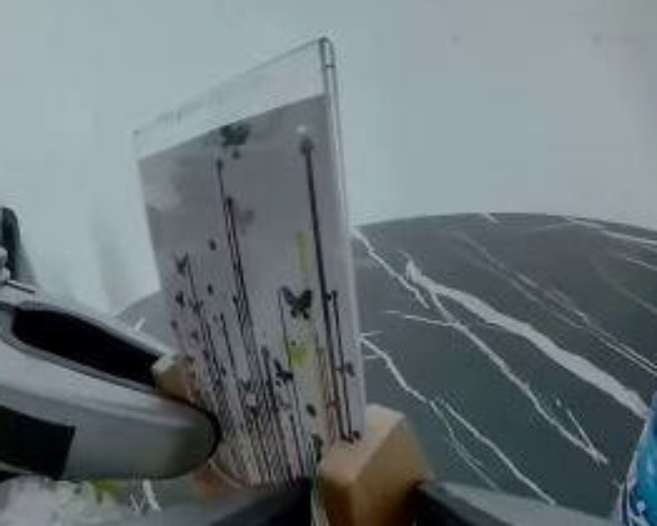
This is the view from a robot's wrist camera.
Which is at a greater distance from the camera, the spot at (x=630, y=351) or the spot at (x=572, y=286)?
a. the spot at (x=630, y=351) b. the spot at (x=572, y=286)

b.

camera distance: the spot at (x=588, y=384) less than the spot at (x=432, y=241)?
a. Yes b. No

a.

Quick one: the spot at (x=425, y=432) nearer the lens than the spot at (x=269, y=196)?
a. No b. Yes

a.

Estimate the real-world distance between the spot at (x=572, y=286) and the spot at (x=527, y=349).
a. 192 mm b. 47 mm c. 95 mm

c.

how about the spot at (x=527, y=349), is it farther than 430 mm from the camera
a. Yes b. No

b.

